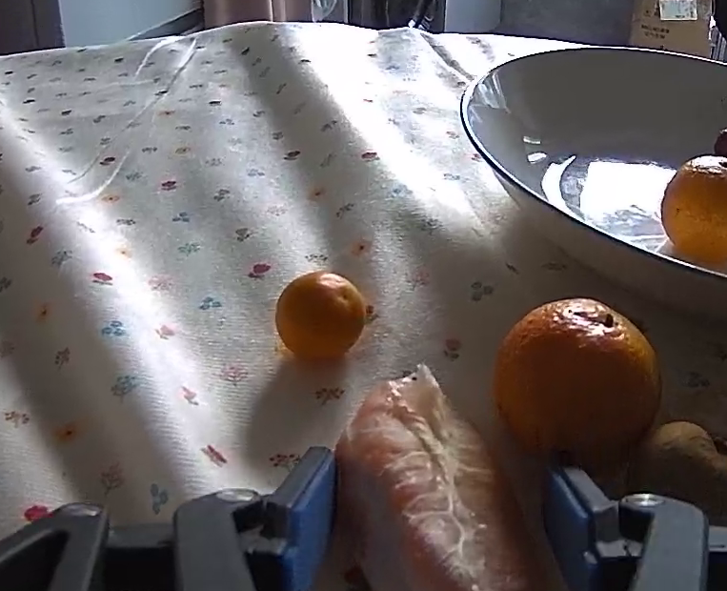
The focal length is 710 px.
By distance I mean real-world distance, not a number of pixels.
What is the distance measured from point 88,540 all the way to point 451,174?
22.9 centimetres

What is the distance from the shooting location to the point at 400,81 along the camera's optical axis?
0.381 meters

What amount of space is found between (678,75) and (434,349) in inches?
8.40

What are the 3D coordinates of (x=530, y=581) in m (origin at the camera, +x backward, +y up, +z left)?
(-0.135, -0.059, -0.033)

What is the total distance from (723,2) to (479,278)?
3.534 feet

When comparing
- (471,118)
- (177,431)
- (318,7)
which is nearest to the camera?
(177,431)

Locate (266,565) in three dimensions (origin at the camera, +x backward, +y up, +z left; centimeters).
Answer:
(-9.3, -3.7, 1.4)

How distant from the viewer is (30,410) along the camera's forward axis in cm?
18.4

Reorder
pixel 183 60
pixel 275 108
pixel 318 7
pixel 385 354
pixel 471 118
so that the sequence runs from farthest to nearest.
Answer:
1. pixel 318 7
2. pixel 183 60
3. pixel 275 108
4. pixel 471 118
5. pixel 385 354

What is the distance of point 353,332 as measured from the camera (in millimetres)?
196

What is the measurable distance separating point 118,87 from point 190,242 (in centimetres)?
19.1

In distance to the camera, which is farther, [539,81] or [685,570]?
[539,81]

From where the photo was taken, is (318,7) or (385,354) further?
(318,7)

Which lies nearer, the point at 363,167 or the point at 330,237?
the point at 330,237

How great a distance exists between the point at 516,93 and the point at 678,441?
184 millimetres

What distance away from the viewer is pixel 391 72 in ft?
1.287

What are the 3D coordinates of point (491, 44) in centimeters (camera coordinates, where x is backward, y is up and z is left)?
(-43.5, 16.4, -8.0)

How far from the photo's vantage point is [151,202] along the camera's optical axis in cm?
27.8

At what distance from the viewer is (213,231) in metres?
0.259

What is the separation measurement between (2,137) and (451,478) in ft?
0.888

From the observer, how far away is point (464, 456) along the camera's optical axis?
156 mm

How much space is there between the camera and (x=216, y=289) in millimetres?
231

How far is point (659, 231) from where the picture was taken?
24.6 cm
